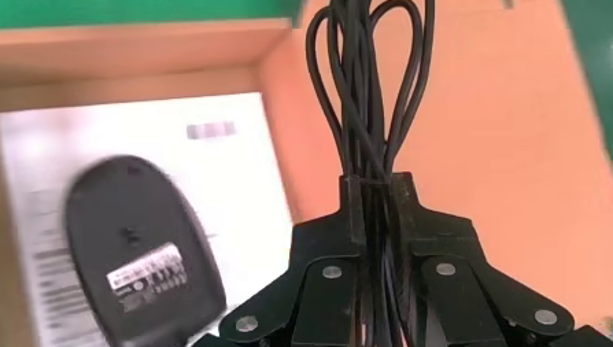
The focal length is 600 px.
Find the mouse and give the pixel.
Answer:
[144,259]

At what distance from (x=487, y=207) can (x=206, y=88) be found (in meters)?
0.184

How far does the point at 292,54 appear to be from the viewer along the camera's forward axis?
337mm

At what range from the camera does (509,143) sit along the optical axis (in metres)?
0.384

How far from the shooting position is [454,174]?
357 millimetres

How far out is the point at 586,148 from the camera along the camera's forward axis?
417 mm

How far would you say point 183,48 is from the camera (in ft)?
1.051

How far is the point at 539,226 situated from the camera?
37.8 centimetres

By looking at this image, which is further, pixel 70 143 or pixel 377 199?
pixel 70 143

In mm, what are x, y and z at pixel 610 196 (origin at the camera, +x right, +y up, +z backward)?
(219, -17, -417)

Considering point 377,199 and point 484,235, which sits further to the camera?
point 484,235

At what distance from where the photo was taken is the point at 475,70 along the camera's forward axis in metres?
0.386

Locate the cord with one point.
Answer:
(373, 30)

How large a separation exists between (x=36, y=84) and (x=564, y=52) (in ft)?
1.145

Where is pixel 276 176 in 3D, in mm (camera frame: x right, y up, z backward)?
(-17, -2, -358)

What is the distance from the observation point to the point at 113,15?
1.160ft

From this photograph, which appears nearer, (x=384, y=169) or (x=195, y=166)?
(x=384, y=169)

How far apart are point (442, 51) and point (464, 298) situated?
0.297 m

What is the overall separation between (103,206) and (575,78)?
33.5 centimetres
